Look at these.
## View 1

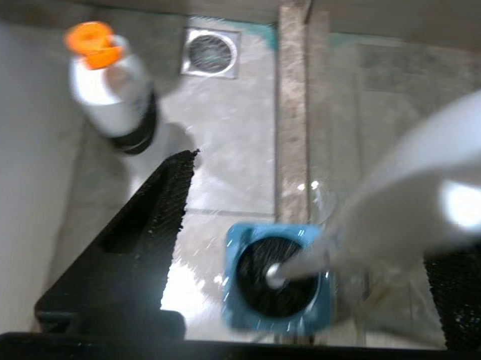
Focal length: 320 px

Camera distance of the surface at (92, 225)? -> 48.0 cm.
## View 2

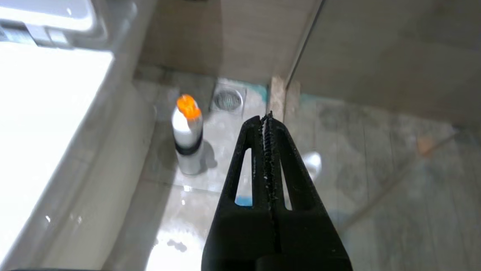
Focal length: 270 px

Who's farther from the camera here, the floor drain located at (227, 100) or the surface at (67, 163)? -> The floor drain located at (227, 100).
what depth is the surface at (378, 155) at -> 78.5 cm.
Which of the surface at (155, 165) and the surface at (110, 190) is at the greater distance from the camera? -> The surface at (155, 165).
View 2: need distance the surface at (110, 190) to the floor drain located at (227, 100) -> 42.3 cm.
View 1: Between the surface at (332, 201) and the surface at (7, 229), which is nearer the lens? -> The surface at (7, 229).
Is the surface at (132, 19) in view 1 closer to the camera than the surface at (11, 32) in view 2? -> No.
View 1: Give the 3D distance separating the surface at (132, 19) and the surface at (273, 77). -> 27.4 cm.
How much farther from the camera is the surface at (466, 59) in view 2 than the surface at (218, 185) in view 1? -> 12.3 cm.
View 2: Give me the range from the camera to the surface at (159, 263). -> 60.3 cm.
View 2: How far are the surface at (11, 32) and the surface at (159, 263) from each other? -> 50.6 cm.
